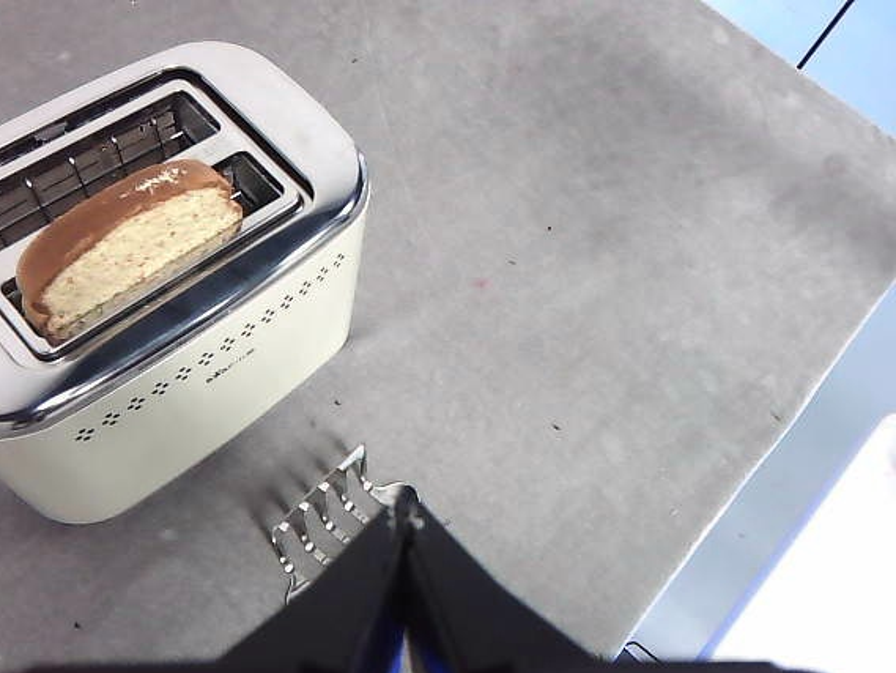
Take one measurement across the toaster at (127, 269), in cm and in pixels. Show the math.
Real size ≈ 21.6 cm
Endpoints: (25, 115), (236, 433)
Size in the image = √((236 - 25)² + (433 - 115)²) = 382 px
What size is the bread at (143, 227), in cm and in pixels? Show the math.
Real size ≈ 10.0 cm
Endpoints: (23, 302), (224, 178)
Size in the image = √((224 - 23)² + (302 - 178)²) = 236 px
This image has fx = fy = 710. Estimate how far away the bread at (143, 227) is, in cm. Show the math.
Distance from the camera = focal length · real size / size in the image = 710 · 10.0 / 236 = 30.1 cm
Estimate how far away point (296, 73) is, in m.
0.661
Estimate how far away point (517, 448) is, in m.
0.532
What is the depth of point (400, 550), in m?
0.110
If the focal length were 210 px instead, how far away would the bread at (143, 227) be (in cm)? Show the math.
Distance from the camera = focal length · real size / size in the image = 210 · 10.0 / 236 = 8.9 cm
